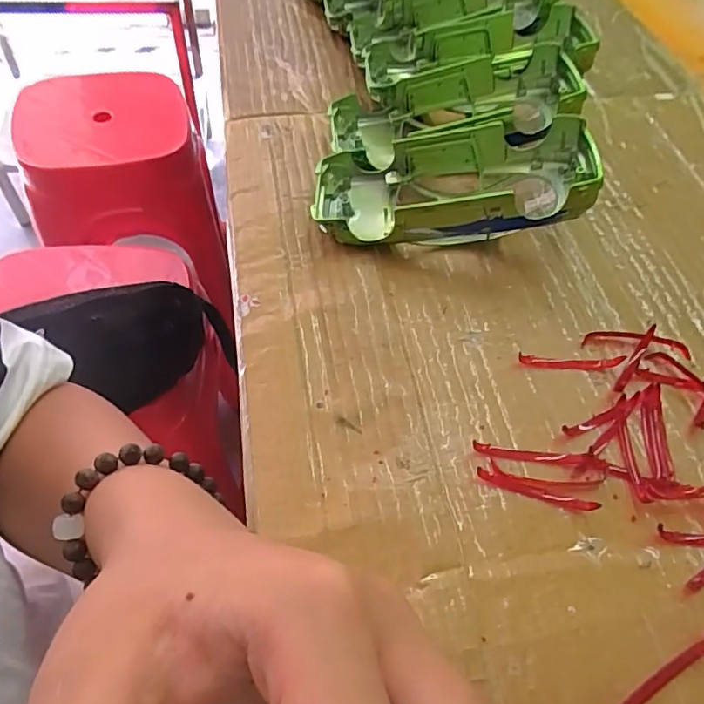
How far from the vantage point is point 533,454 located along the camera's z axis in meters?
0.208

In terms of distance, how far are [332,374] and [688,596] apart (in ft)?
0.501

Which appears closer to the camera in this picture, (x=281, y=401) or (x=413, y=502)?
(x=413, y=502)

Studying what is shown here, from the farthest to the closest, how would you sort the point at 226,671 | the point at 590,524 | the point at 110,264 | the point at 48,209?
the point at 48,209 > the point at 110,264 > the point at 590,524 > the point at 226,671

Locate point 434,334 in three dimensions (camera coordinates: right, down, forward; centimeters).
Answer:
(3.7, -0.7, 24.2)

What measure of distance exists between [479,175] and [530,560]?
195mm

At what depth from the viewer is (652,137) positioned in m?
0.342

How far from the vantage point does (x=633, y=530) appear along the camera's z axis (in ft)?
0.629

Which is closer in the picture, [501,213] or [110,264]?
[501,213]

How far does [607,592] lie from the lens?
178 mm

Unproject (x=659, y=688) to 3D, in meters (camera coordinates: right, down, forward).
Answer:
(0.097, 0.106, 0.159)

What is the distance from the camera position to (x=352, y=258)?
0.882 feet

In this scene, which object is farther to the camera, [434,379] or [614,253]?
[614,253]

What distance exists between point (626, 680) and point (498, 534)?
58mm

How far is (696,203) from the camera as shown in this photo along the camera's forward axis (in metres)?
0.305

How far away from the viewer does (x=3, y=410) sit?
251mm

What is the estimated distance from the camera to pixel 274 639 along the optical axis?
3.75 inches

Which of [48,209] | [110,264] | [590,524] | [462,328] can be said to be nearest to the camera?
[590,524]

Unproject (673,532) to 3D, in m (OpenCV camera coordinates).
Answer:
(0.117, 0.066, 0.190)

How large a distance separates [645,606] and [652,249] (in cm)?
18.2

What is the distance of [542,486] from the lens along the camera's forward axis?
0.654 feet

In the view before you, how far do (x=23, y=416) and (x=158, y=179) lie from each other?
69.9 cm
